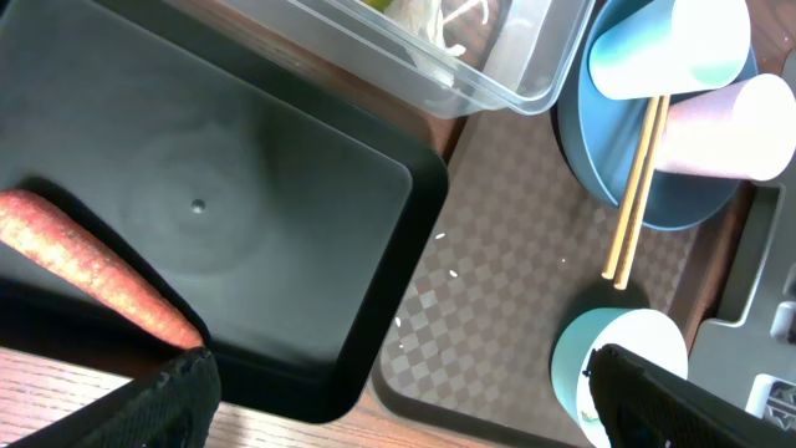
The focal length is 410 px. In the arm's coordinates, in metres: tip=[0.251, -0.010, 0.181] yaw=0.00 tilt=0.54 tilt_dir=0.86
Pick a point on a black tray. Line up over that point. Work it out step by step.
Black tray: pixel (261, 197)
Going straight down, the gripper lands at: (298, 259)
Error right in the image ≈ -0.023 m
Error up in the image ≈ 0.042 m
Image right, in the arm's axes = (cos(yaw), sin(yaw)) = (cos(0.00), sin(0.00)) = (1.000, 0.000)
Image up, in the arm's axes = (-sin(yaw), cos(yaw)) = (0.000, 1.000)
Move = error right × image right + error up × image up = -0.023 × (1.000, 0.000) + 0.042 × (0.000, 1.000) = (-0.023, 0.042) m
New position = tip + move = (0.251, -0.010) + (-0.023, 0.042) = (0.228, 0.032) m
Distance to move = √((-0.023)² + 0.042²) = 0.048 m
Already lined up (within 0.02 m)? 0.048 ≥ 0.02, so no
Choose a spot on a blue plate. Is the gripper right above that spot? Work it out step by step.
Blue plate: pixel (598, 120)
Going straight down, the gripper lands at: (298, 259)
Error right in the image ≈ 0.252 m
Error up in the image ≈ 0.111 m
Image right, in the arm's axes = (cos(yaw), sin(yaw)) = (cos(0.00), sin(0.00)) = (1.000, 0.000)
Image up, in the arm's axes = (-sin(yaw), cos(yaw)) = (0.000, 1.000)
Move = error right × image right + error up × image up = 0.252 × (1.000, 0.000) + 0.111 × (0.000, 1.000) = (0.252, 0.111) m
New position = tip + move = (0.251, -0.010) + (0.252, 0.111) = (0.503, 0.101) m
Distance to move = √(0.252² + 0.111²) = 0.275 m
Lined up (within 0.02 m)? 0.275 ≥ 0.02, so no
